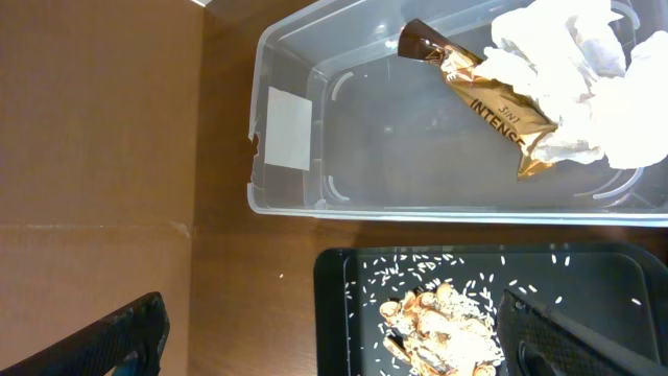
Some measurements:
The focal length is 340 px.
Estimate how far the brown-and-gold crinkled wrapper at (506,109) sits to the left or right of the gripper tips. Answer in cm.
13.1 centimeters right
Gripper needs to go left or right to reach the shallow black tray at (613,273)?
right
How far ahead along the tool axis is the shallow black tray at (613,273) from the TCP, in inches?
4.4 inches
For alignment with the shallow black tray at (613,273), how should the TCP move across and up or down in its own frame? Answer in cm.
19.4 centimeters right and 8.2 centimeters down
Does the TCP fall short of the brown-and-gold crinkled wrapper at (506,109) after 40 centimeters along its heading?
no
